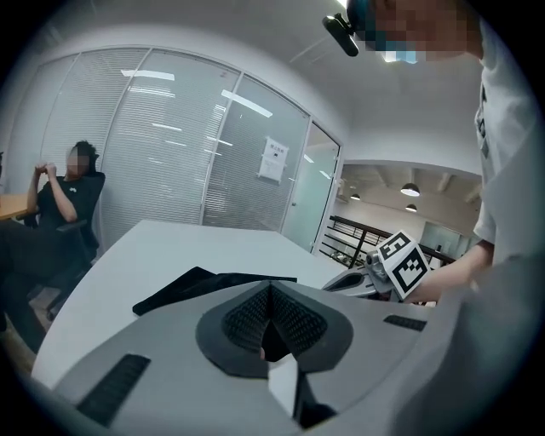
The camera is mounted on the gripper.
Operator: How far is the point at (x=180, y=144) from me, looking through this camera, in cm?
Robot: about 88.7 centimetres
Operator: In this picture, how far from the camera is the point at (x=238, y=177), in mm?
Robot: about 1242 millimetres
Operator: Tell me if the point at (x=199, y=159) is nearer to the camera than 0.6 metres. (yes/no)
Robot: no
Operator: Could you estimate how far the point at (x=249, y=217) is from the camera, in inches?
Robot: about 56.1 inches
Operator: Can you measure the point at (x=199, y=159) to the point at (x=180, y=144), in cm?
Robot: about 21.6 centimetres
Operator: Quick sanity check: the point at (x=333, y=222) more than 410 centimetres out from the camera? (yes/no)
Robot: no
